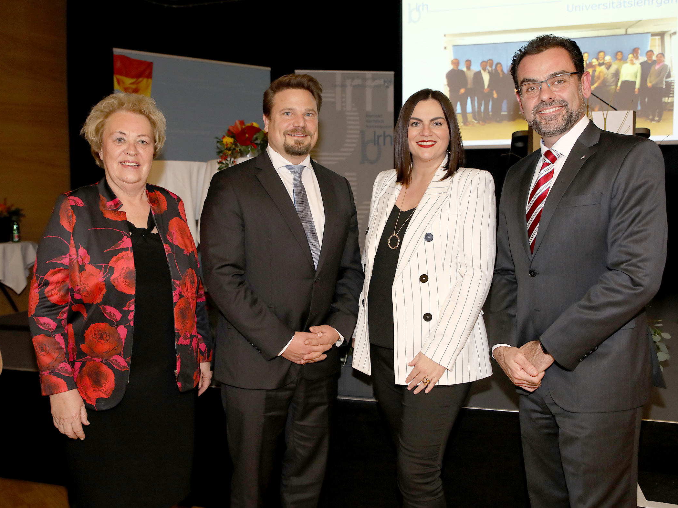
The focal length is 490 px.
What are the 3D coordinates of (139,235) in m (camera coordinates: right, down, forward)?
(-0.75, -0.07, 1.85)

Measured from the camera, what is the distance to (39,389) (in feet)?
9.44

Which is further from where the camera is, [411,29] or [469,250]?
[411,29]

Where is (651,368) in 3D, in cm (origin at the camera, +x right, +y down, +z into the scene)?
(103, 38, 161)

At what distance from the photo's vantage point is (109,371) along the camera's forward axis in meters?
1.73

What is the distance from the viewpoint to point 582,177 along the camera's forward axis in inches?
63.5

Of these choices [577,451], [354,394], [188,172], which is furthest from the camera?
[188,172]

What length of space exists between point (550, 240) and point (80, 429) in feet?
5.69

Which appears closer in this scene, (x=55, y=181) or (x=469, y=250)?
(x=469, y=250)

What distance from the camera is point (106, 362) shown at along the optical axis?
1.73 meters

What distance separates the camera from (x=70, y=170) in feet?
22.8

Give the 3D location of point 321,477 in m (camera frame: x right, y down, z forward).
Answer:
(-0.07, 0.95, 2.08)

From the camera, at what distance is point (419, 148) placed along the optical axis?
1973 mm

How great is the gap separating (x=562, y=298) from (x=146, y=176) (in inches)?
63.0

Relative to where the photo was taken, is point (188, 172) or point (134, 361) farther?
point (188, 172)

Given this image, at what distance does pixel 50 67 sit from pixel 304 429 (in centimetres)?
680

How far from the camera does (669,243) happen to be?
5892 mm

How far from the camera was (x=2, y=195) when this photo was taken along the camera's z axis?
6.29 metres

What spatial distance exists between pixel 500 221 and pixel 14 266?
5.64m

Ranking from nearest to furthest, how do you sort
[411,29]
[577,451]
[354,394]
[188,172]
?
[577,451] → [354,394] → [188,172] → [411,29]

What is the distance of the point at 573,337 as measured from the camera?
1539 mm

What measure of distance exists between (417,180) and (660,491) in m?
1.80

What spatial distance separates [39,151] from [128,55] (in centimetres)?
177
